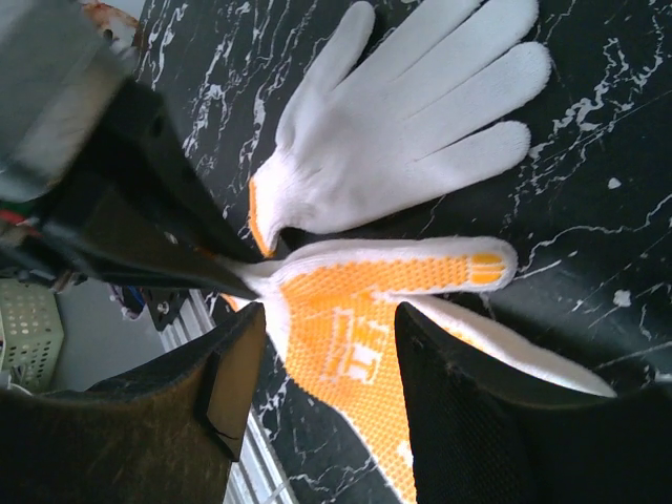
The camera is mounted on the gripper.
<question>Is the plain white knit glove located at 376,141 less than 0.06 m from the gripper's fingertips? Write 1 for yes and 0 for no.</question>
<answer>0</answer>
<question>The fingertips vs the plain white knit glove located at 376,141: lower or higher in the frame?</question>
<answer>lower</answer>
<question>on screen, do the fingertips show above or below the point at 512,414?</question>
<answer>above</answer>
